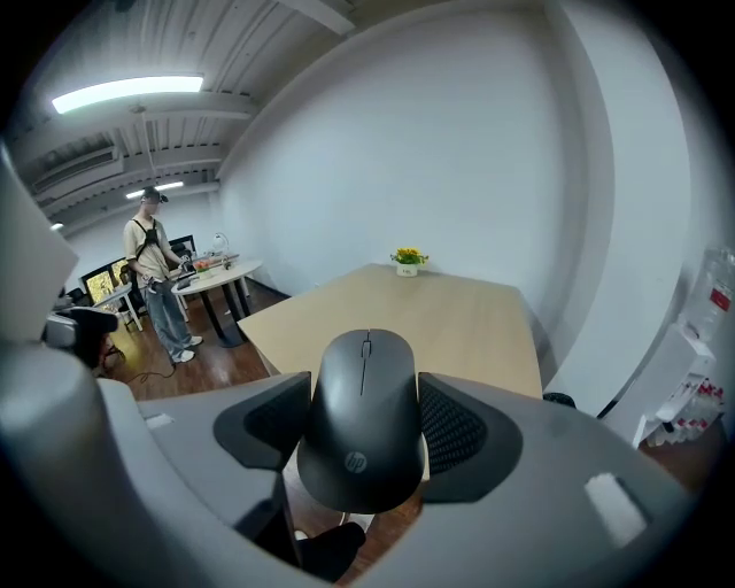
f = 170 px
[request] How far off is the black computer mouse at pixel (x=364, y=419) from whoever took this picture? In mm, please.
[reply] 70 millimetres.
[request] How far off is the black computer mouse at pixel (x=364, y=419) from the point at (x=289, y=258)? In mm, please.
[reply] 2241 millimetres.
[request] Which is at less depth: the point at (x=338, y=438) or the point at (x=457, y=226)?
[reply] The point at (x=338, y=438).
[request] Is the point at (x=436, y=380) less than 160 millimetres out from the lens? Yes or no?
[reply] Yes.
